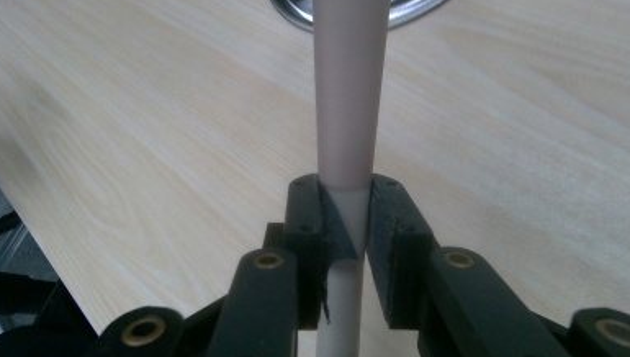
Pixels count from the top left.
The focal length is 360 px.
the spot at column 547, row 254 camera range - 14 centimetres.
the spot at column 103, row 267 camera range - 23 centimetres.
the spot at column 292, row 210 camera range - 8 centimetres.
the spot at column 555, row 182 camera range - 15 centimetres.
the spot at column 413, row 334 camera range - 15 centimetres.
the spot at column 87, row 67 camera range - 28 centimetres.
